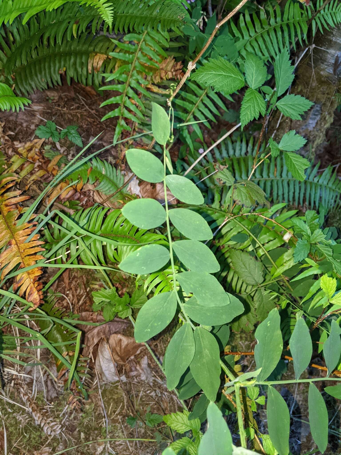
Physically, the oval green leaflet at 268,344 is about 5.0 cm in length.
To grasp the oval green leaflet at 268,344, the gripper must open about 1.7 cm.
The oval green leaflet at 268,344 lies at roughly 26.6 cm from the camera.
